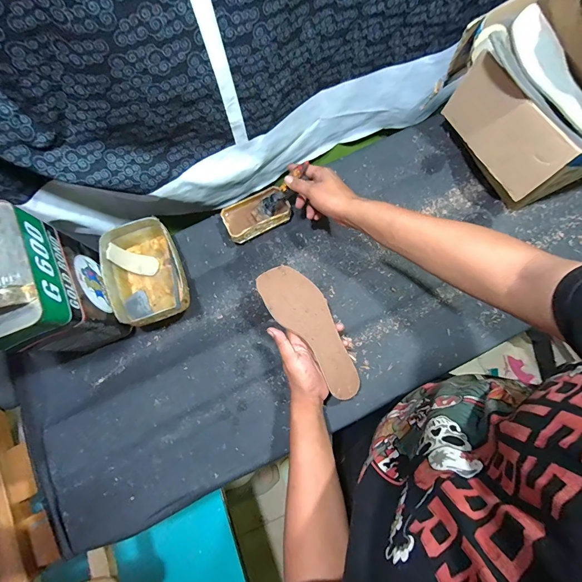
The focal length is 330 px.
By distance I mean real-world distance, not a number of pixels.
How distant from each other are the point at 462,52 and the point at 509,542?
0.743m

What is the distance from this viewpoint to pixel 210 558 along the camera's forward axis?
744 mm

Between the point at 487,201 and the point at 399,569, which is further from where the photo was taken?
the point at 487,201

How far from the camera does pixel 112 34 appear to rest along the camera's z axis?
43.7 centimetres

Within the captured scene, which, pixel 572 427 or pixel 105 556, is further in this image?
pixel 105 556

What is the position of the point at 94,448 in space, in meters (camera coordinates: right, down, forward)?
(-0.337, 0.271, 0.558)

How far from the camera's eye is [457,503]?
0.741 feet

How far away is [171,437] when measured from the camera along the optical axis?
1.871 ft

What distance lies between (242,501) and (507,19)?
1.582 m

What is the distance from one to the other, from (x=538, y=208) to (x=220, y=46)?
655 mm

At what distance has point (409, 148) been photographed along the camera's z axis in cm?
67.8

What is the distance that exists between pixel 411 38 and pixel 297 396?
793 mm

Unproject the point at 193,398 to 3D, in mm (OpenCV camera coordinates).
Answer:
(-172, 189, 574)

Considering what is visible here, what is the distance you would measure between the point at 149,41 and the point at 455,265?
0.534 metres

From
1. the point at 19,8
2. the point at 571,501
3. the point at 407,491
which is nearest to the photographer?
the point at 571,501

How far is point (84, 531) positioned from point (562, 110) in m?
1.045

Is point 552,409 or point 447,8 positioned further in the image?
point 447,8

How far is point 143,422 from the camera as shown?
1.875ft

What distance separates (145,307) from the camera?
60.1cm

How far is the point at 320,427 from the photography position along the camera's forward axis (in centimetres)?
48.4

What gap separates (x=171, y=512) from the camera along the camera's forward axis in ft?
1.775

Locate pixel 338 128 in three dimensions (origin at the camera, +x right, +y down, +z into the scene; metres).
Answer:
(0.134, -0.459, 0.919)

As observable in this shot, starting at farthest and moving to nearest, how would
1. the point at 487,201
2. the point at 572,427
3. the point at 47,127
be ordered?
the point at 487,201 > the point at 47,127 > the point at 572,427
